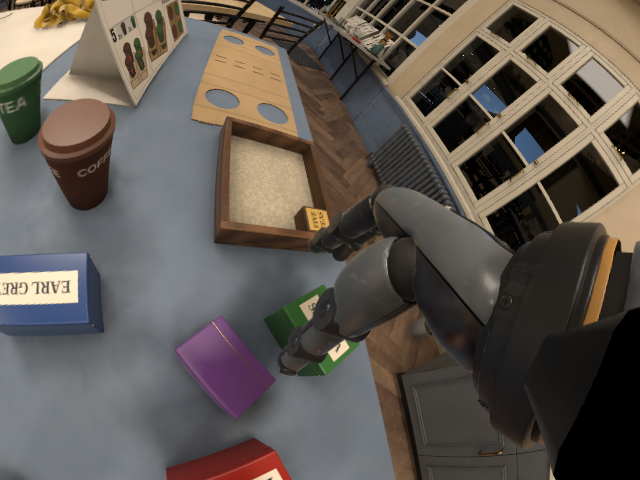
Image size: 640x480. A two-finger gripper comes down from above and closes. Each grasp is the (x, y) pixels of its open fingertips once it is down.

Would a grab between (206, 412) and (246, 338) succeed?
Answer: Yes

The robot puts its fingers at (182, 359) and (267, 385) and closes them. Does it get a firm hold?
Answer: No

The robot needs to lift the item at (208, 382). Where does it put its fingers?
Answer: [[191, 392], [247, 344]]

